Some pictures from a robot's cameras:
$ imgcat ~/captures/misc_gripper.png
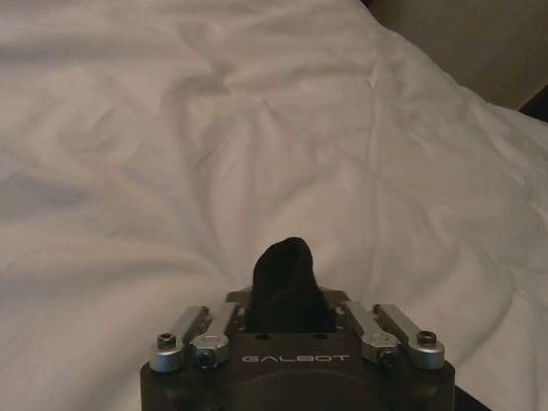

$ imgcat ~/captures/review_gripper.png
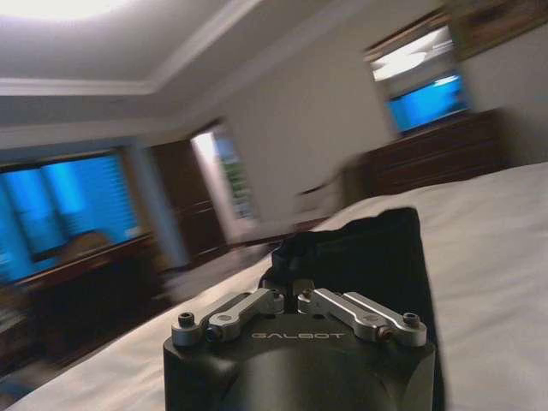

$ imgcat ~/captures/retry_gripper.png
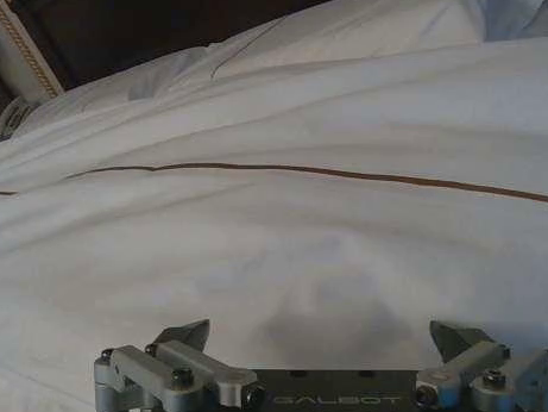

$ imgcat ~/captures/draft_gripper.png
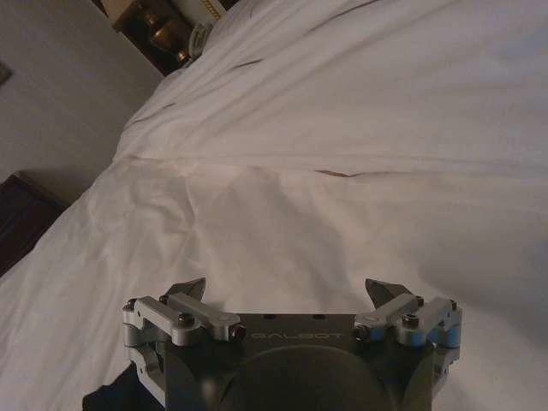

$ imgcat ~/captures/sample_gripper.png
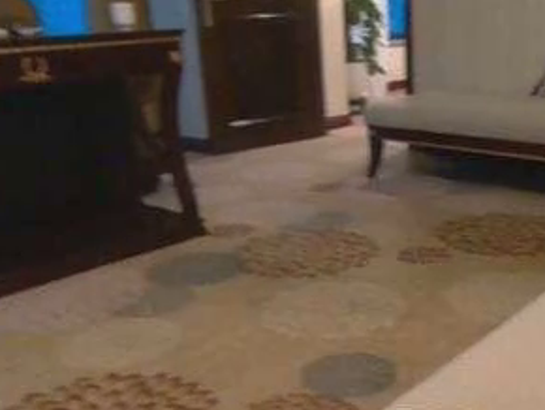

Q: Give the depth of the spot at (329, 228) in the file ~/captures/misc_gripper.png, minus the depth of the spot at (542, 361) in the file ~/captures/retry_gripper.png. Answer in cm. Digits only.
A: 14.1
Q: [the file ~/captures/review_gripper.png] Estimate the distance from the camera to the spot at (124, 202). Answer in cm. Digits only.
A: 493.0
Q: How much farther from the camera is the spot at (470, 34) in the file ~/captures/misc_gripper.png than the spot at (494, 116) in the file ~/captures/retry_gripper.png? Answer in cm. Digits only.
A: 271.1
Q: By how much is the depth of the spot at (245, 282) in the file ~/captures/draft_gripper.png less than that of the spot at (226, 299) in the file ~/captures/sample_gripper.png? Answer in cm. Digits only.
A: 200.6
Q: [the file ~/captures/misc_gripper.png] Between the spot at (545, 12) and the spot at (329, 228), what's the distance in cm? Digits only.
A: 351.3
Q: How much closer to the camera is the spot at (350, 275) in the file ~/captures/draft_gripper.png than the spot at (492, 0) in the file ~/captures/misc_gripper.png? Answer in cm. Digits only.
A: 259.8
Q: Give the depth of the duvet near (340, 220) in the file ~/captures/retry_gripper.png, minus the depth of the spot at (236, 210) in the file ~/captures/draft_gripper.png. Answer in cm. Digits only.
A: -17.6
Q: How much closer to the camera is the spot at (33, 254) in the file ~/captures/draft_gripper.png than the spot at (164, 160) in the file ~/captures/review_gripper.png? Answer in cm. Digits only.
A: 369.3
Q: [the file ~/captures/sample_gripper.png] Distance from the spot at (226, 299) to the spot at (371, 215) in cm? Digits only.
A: 96.6
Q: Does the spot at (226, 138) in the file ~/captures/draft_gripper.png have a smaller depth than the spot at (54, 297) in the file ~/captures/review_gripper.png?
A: Yes
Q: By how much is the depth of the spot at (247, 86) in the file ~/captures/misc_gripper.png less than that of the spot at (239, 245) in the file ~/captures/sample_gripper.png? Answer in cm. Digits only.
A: 246.1
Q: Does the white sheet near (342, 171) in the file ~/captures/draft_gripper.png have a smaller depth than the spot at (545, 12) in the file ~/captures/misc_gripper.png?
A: Yes
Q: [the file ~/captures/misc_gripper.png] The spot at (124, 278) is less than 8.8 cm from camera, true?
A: No
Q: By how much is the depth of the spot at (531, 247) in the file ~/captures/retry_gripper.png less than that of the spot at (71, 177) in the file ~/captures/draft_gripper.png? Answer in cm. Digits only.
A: 281.8
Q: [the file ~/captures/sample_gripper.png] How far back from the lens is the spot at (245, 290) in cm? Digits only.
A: 240.7
